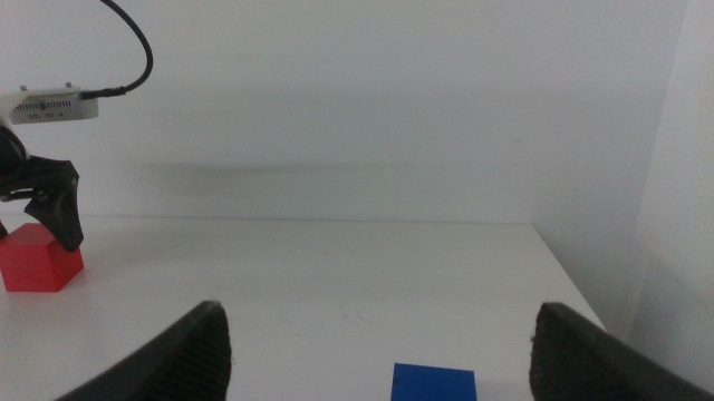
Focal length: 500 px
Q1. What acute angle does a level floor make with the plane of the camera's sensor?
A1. 69°.

